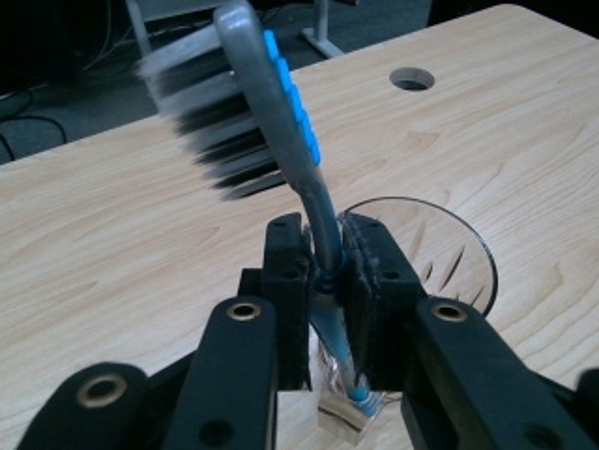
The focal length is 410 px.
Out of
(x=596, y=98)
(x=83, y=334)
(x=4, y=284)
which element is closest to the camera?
(x=83, y=334)

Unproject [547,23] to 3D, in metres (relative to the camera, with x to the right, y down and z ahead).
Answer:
(0.329, -0.268, 0.551)

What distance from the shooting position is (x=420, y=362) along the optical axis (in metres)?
0.07

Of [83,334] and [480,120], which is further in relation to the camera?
[480,120]

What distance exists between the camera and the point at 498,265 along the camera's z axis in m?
0.30

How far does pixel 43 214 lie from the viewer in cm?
32.9

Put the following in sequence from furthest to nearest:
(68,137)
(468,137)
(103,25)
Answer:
(103,25) > (68,137) > (468,137)

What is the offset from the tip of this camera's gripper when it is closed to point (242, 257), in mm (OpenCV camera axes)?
(-48, 17, 191)

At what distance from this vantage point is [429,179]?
359 mm

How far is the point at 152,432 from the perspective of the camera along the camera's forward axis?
5.8 centimetres

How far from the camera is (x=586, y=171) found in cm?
36.7

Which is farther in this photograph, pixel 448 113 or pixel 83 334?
pixel 448 113

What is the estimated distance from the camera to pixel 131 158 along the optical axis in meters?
0.38

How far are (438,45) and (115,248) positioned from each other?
44.5cm

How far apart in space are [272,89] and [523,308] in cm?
27.5

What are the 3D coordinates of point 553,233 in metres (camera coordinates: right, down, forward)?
(0.197, 0.007, 0.322)

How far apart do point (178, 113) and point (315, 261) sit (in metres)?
0.04

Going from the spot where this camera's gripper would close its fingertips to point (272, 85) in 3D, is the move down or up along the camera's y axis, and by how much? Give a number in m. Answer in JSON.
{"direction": "up", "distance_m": 0.031}

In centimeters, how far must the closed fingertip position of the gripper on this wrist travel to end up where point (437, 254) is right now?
12.0

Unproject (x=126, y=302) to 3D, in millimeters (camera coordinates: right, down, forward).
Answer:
(-121, 54, 279)

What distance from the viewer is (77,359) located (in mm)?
252

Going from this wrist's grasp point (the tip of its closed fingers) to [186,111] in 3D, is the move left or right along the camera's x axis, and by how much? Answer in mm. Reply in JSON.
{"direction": "left", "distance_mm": 25}

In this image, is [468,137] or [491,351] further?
[468,137]

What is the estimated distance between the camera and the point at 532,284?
0.29 m

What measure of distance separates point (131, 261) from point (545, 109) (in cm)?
42.5

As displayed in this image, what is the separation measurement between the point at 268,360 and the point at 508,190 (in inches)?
13.65

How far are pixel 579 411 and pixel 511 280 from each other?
0.26 m
